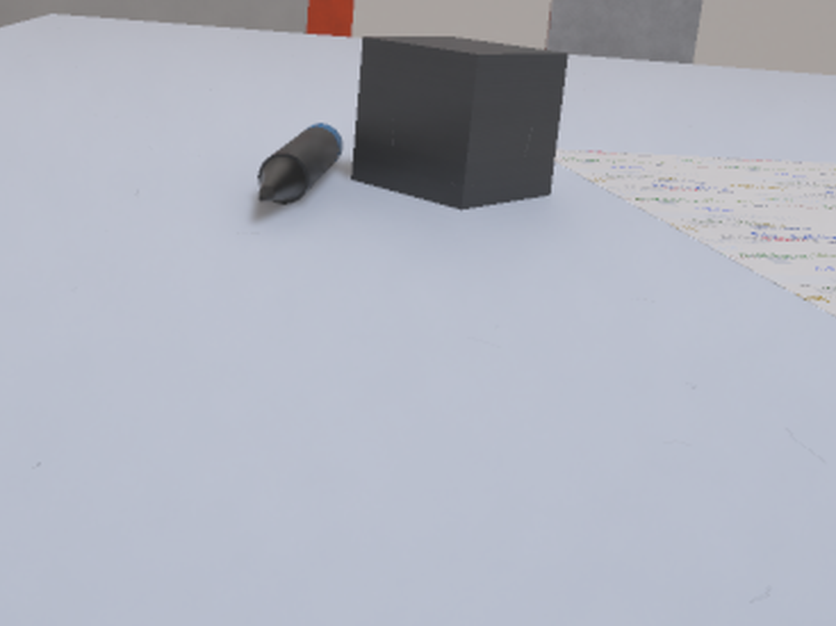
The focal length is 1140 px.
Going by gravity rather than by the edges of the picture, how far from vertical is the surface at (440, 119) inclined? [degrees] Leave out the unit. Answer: 0
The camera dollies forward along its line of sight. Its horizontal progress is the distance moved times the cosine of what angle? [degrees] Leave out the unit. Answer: 18
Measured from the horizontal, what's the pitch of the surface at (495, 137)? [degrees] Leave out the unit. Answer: 90
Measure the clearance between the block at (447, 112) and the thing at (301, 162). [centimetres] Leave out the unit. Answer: 0.7
